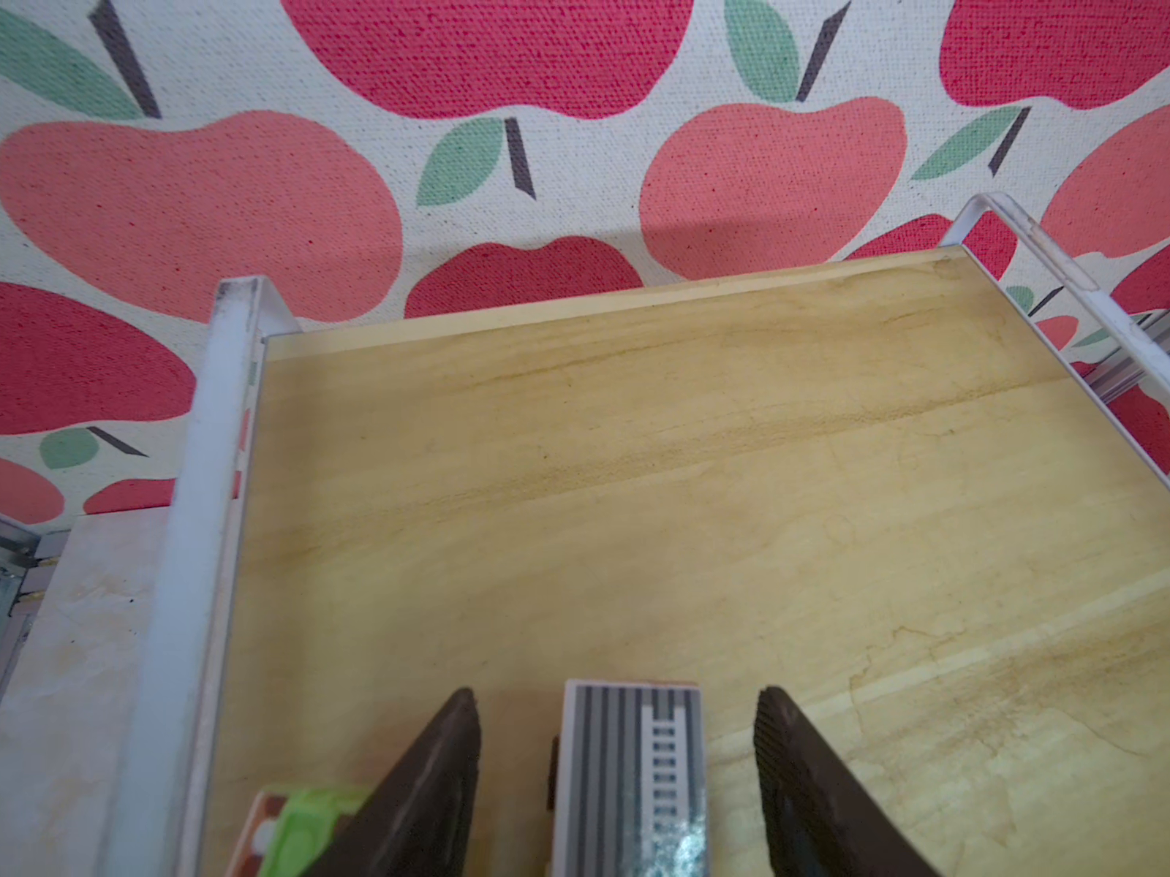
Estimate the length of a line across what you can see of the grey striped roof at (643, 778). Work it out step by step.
Actual span ≈ 2.4 cm
Edges: (557, 778), (705, 778)
Apparent span = 705 − 557 = 148 px
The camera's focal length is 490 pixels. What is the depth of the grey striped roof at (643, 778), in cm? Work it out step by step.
Depth = focal length × actual span / apparent span = 490 × 2.4 / 148 = 7.9 cm
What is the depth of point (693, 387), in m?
0.169
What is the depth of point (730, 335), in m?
0.183
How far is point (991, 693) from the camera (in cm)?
12.9
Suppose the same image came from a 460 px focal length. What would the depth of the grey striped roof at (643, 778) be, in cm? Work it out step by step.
Depth = focal length × actual span / apparent span = 460 × 2.4 / 148 = 7.5 cm
